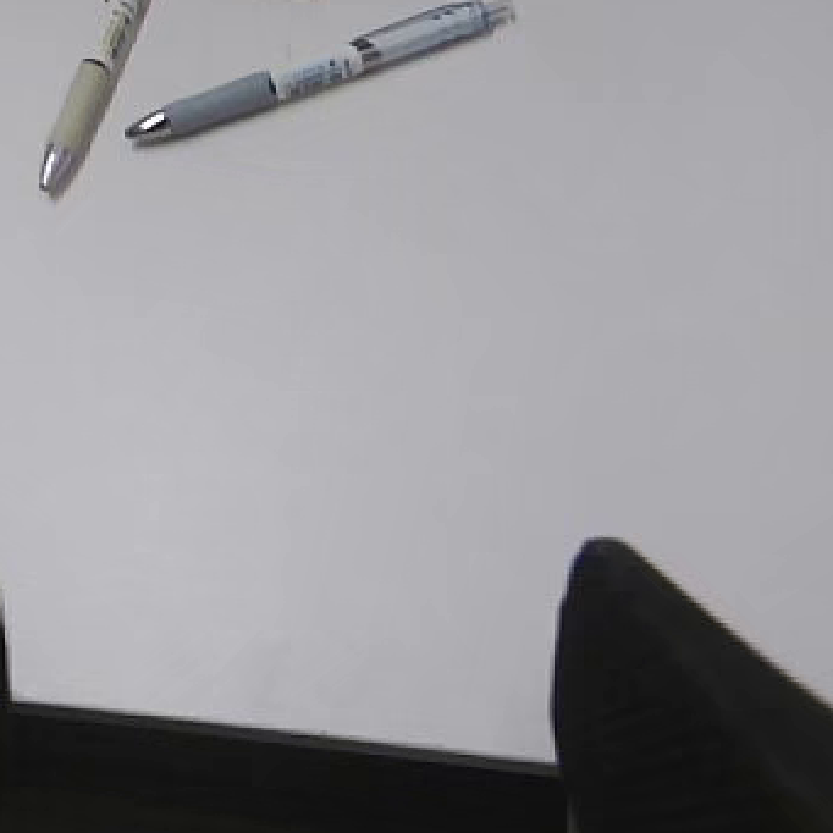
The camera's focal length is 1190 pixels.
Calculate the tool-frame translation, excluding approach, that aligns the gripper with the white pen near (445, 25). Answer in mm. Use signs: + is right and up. [63, 15]
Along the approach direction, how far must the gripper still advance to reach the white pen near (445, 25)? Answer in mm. 335
